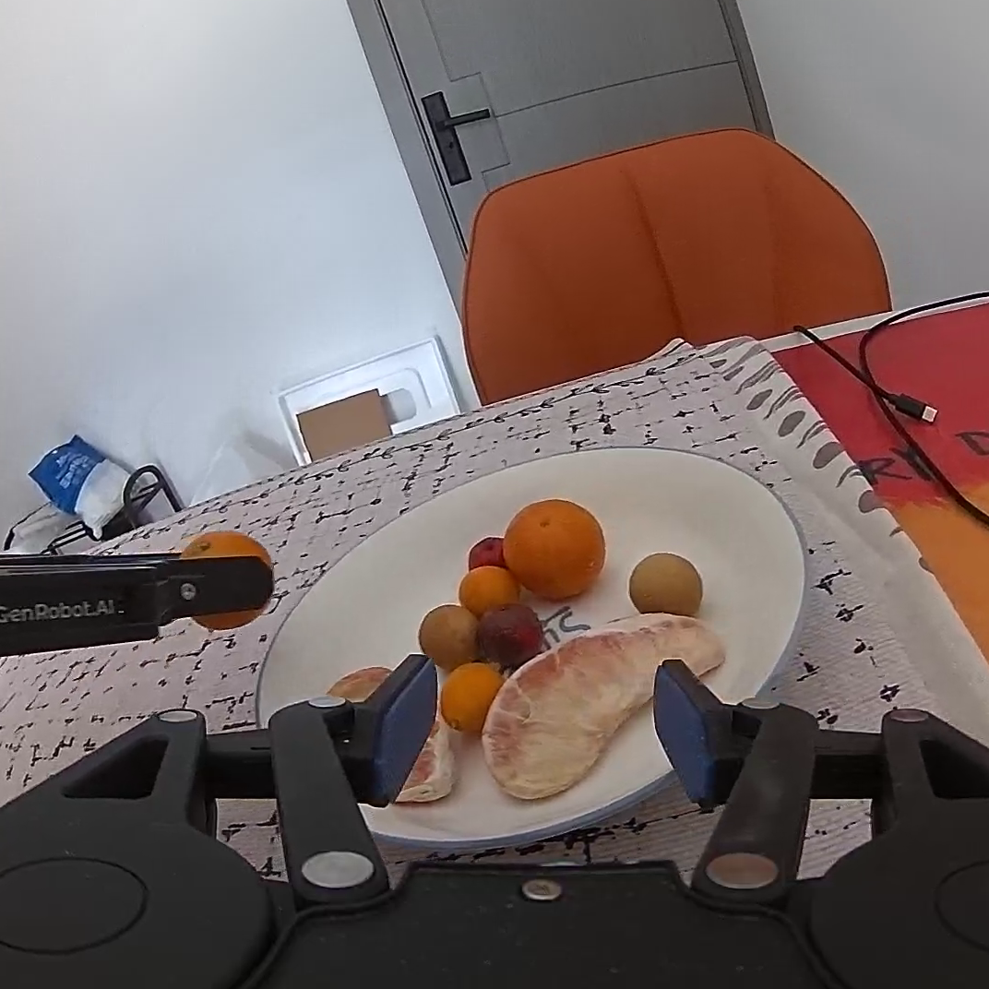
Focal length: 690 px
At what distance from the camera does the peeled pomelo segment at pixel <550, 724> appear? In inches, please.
8.0
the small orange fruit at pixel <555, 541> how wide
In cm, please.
4.0
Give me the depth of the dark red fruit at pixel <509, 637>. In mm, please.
243
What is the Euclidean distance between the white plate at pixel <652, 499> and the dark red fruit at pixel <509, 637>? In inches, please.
3.5
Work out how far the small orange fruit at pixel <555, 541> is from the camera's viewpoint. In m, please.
0.262
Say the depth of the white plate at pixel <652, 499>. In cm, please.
28.6
